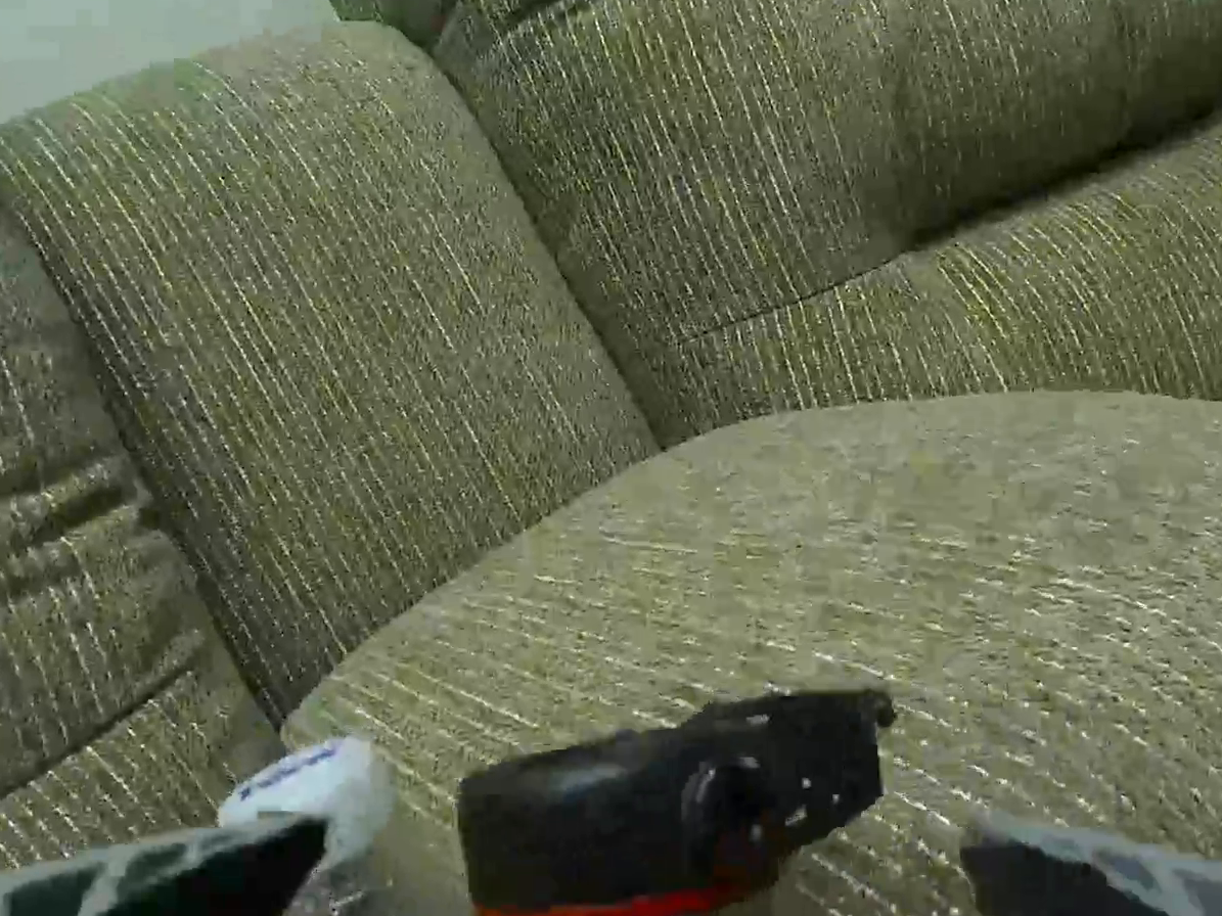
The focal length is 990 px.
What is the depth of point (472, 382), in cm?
56.6
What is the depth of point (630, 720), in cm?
26.8
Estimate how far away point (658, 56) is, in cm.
53.4
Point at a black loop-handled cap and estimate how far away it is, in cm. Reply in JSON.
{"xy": [689, 808], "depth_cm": 13.2}
